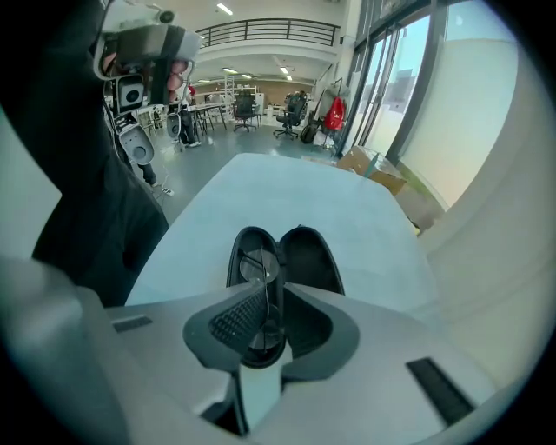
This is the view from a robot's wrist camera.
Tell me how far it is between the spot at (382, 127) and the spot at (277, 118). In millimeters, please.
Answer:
2628 mm
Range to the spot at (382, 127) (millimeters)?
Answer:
1117 mm
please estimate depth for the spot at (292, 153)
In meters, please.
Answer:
2.466 m
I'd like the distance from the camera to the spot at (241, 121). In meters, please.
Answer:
3.691 m
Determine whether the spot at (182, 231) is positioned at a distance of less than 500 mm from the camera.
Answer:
yes
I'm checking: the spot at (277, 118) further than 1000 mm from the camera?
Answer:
yes
